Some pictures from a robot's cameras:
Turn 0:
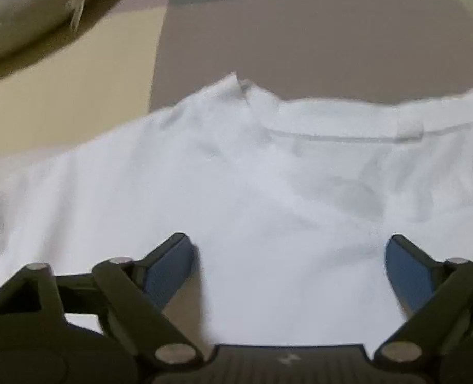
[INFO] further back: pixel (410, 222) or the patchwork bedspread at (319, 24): patchwork bedspread at (319, 24)
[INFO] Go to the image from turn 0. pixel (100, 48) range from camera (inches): 9.6
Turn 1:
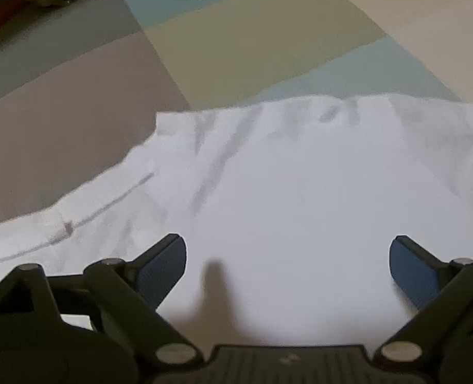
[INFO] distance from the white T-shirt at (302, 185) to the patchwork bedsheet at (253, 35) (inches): 5.6
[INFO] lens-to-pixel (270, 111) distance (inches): 9.2
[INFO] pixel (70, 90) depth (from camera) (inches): 10.5
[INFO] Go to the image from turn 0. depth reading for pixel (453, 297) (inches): 3.0
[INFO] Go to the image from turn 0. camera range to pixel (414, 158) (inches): 6.8
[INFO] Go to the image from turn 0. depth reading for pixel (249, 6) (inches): 10.0
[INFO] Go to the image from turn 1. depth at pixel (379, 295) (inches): 6.8
